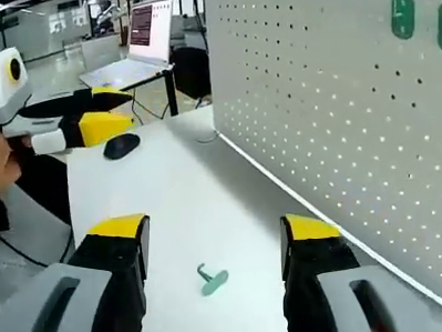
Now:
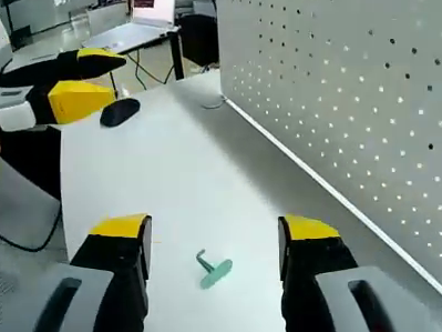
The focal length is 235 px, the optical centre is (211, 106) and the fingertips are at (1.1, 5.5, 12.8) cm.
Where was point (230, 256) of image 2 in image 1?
[226, 268]
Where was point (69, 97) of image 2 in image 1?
[97, 124]
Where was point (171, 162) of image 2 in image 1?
[171, 191]
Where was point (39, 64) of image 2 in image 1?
[59, 100]
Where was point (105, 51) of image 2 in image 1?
[110, 88]
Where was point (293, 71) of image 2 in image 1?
[275, 109]
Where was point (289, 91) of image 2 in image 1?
[273, 126]
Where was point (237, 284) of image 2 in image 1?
[234, 292]
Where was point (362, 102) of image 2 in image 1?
[334, 134]
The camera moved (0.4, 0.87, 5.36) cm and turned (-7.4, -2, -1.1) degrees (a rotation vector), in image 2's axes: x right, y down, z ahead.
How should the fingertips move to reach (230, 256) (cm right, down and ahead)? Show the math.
In image 1: (226, 268)
Lens distortion: too large to triangulate
Estimated depth ≈ 23.7 cm
Right of the camera ≈ 2.3 cm
Down from the camera ≈ 17.7 cm
From the fingertips = (right, down, depth) - fingertips = (2.3, 17.7, 23.7) - (1.1, 5.5, 12.8) = (1.2, 12.2, 10.9) cm
Would the fingertips close on that exact spot? no
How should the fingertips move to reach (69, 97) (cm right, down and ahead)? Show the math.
In image 1: (97, 124)
Lens distortion: too large to triangulate
Estimated depth ≈ 14.0 cm
Right of the camera ≈ -9.8 cm
Down from the camera ≈ -0.7 cm
From the fingertips = (right, down, depth) - fingertips = (-9.8, -0.7, 14.0) - (1.1, 5.5, 12.8) = (-10.9, -6.2, 1.2) cm
Would the fingertips close on that exact spot? no
